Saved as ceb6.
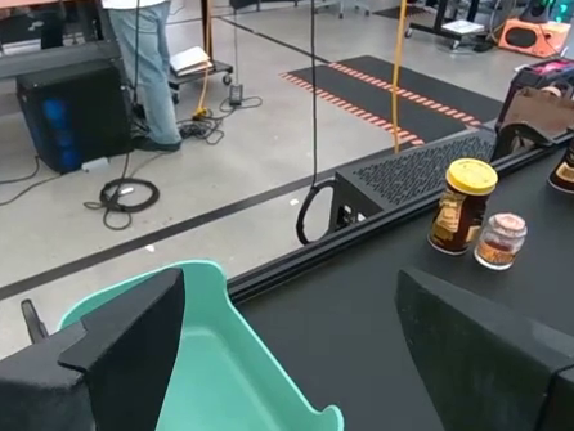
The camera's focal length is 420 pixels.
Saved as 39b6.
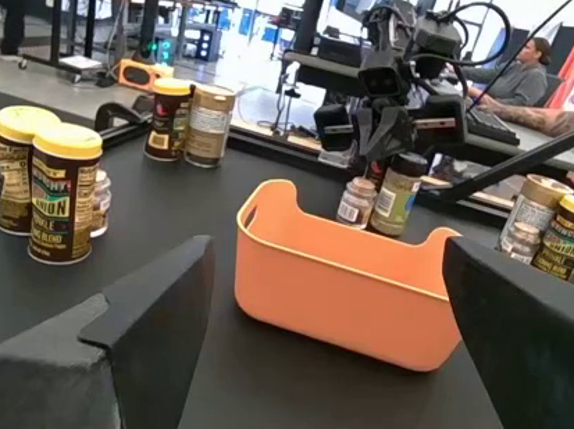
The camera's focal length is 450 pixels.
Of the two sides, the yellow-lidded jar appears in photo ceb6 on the right.
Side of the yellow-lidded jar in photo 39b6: left.
